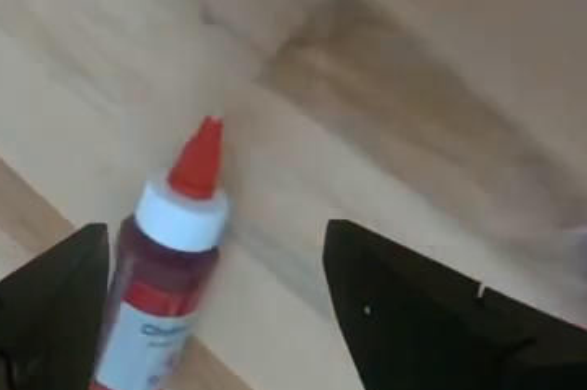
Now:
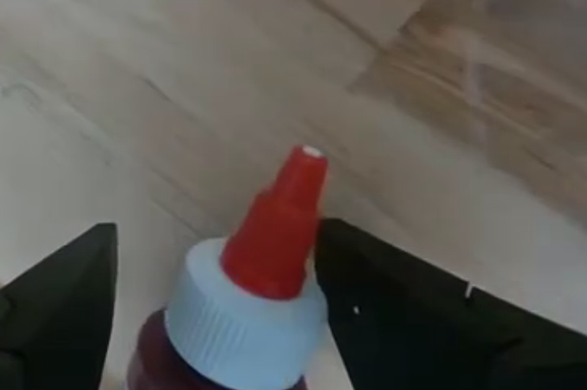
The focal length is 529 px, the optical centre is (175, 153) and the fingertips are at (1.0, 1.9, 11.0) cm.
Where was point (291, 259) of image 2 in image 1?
[206, 177]
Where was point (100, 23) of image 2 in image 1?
[110, 38]
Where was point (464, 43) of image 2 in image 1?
[316, 57]
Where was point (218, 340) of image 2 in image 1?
[164, 219]
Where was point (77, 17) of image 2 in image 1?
[97, 34]
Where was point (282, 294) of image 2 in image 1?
[202, 198]
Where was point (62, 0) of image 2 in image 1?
[90, 25]
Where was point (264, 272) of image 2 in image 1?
[190, 183]
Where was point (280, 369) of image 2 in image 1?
[199, 238]
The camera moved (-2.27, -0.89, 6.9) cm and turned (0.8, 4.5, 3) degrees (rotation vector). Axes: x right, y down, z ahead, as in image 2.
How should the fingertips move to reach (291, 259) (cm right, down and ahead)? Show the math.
Match in image 1: (206, 177)
Lens distortion: small
With the camera's turn undone = (206, 177) rotated by (-0.8, -4.5, -3) degrees = (166, 184)
Shift in x = 166 - 291 = -125 px
Pixels from centre = 166 - 175 = -9 px
Depth = (focal length * move right - pixels from centre * move ahead) / shift = (529 * (-2.27) - (-9) * 6.9) / (-125) = (-1200.83 - (-62.1)) / (-125) = -1138.73 / (-125) = 9.1 cm
Right of the camera = (x - centre x) * depth / focal length = (291 - 175) * 9.1 / 529 = 2.0 cm
Down from the camera = (y - centre y) * depth / focal length = (259 - 153) * 9.1 / 529 = 1.8 cm
From the fingertips = (right, down, depth) - fingertips = (2.0, 1.8, 9.1) - (1.0, 1.9, 11.0) = (1.0, -0.1, -1.9) cm
Between the fingers? yes
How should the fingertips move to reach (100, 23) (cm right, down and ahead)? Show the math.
Match in image 1: (110, 38)
Lens distortion: small
With the camera's turn undone = (110, 38) rotated by (-0.8, -4.5, -3) degrees = (62, 49)
Shift in x = 62 - 100 = -38 px
Pixels from centre = 62 - 175 = -113 px
Depth = (focal length * move right - pixels from centre * move ahead) / shift = (529 * (-2.27) - (-113) * 6.9) / (-38) = (-1200.83 - (-779.7)) / (-38) = -421.13 / (-38) = 11.1 cm
Right of the camera = (x - centre x) * depth / focal length = (100 - 175) * 11.1 / 529 = -1.6 cm
Down from the camera = (y - centre y) * depth / focal length = (23 - 153) * 11.1 / 529 = -2.7 cm
From the fingertips = (right, down, depth) - fingertips = (-1.6, -2.7, 11.1) - (1.0, 1.9, 11.0) = (-2.6, -4.6, 0.1) cm
Between the fingers? no
